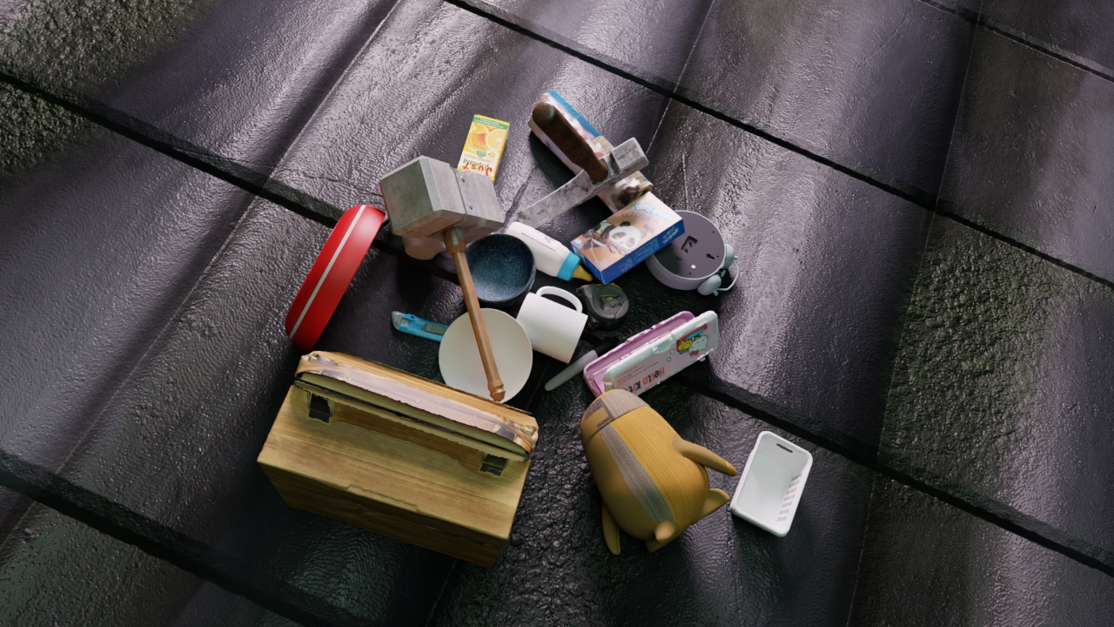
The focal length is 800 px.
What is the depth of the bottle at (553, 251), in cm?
119.9
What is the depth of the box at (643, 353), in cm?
113.3
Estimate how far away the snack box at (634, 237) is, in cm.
120.2
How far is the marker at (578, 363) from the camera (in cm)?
115.5
